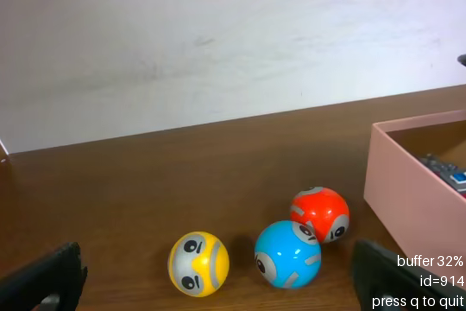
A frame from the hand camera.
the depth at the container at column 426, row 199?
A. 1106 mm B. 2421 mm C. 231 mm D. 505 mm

C. 231 mm

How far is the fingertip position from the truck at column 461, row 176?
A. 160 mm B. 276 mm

B. 276 mm

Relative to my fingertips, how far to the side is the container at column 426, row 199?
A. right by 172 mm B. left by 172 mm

A. right by 172 mm

